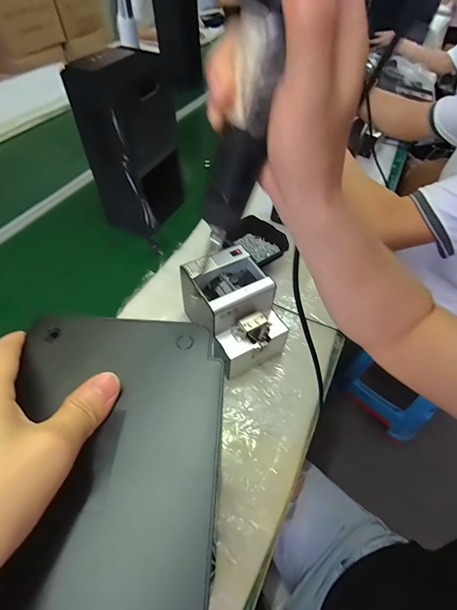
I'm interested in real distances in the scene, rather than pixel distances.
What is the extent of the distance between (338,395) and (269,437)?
84.9 cm

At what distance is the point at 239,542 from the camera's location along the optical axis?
0.45 metres

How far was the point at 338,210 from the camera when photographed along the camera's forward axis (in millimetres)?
224

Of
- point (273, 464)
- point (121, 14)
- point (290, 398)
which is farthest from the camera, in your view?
point (121, 14)

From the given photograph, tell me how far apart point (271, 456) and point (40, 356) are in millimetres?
406

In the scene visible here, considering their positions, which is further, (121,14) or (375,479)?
(121,14)

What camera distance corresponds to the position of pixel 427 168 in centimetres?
115.8

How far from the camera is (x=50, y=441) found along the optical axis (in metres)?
0.15

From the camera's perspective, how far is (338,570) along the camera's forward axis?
492mm

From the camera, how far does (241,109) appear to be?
185 mm

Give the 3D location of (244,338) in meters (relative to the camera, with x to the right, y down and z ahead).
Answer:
(0.029, 0.058, 0.568)

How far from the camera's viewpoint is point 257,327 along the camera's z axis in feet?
1.82

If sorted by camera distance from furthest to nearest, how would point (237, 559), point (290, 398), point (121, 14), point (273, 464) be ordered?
point (121, 14), point (290, 398), point (273, 464), point (237, 559)

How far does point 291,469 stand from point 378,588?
22.1 cm

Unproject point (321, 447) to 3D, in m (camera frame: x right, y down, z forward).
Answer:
(0.374, 0.572, 1.301)

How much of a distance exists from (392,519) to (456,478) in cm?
27.5

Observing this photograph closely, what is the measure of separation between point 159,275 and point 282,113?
0.62 m

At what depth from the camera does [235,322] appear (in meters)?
0.58

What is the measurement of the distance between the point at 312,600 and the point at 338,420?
34.18 inches

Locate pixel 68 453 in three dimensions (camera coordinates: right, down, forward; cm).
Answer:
(-7.5, 7.0, 15.6)

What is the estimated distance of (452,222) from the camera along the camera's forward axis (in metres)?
0.55

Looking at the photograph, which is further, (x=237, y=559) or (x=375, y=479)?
(x=375, y=479)

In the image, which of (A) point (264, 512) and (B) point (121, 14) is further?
(B) point (121, 14)
